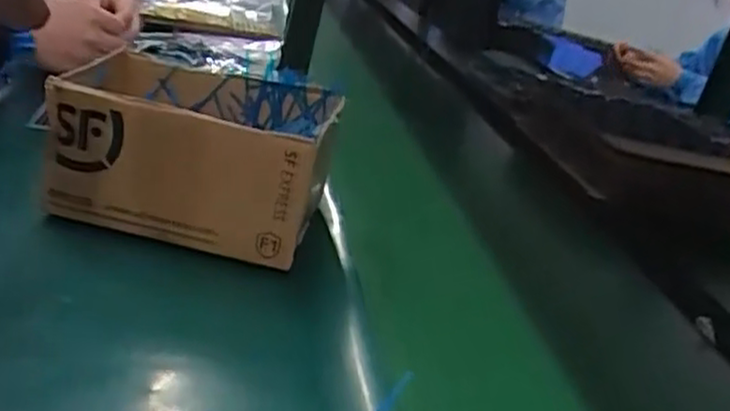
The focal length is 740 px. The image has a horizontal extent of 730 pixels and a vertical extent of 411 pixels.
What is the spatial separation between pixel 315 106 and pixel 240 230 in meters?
0.162

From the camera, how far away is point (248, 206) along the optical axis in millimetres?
515

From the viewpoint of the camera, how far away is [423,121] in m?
1.422

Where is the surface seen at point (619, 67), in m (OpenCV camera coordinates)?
(0.594, -0.326, 1.826)

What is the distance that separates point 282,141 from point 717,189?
654 millimetres

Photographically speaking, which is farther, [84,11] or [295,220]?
[84,11]

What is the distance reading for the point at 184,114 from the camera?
0.499 metres

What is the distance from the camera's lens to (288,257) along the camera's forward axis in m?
0.530

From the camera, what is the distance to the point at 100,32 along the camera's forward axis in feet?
2.510

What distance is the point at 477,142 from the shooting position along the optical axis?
120.7cm

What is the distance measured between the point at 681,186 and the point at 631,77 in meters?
0.929

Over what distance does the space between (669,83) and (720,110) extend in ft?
1.682

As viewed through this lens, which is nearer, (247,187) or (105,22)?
(247,187)

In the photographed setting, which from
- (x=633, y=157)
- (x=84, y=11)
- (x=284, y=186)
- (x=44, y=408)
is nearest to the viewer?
(x=44, y=408)

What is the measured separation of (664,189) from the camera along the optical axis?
95.2 cm

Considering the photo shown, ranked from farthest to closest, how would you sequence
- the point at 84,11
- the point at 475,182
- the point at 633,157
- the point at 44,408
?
the point at 475,182
the point at 633,157
the point at 84,11
the point at 44,408

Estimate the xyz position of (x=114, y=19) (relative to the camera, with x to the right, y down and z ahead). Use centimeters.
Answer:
(-28.3, -21.1, 81.1)

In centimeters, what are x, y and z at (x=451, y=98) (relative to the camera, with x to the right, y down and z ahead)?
(16.1, -20.4, 143.5)

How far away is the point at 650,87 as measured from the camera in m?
1.799

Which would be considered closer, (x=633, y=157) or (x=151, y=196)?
(x=151, y=196)

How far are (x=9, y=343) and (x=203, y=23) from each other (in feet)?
3.104

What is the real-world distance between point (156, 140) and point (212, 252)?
3.59 inches

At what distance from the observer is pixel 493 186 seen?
44.13 inches
